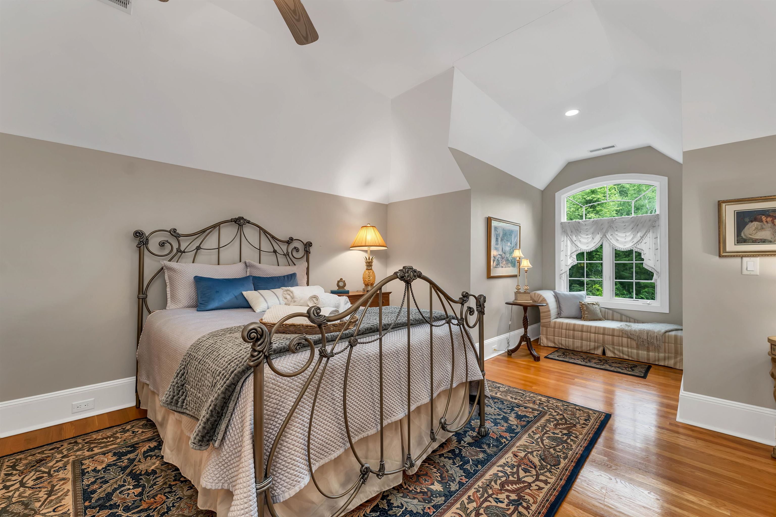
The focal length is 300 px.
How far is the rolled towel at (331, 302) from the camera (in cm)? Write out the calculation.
Edges: (309, 297), (350, 306)
Real size ≈ 30.0 cm
Size in the image = √((350 - 309)² + (306 - 297)²) = 42 px
Depth = focal length × real size / size in the image = 300 × 30.0 / 42 = 214.3 cm
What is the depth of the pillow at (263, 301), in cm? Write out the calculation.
Edges: (242, 293), (282, 290)
Real size ≈ 34.6 cm
Size in the image = √((282 - 242)² + (293 - 290)²) = 40 px
Depth = focal length × real size / size in the image = 300 × 34.6 / 40 = 259.5 cm
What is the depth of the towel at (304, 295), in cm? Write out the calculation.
Edges: (282, 293), (324, 291)
Real size ≈ 30.8 cm
Size in the image = √((324 - 282)² + (293 - 291)²) = 42 px
Depth = focal length × real size / size in the image = 300 × 30.8 / 42 = 220.0 cm
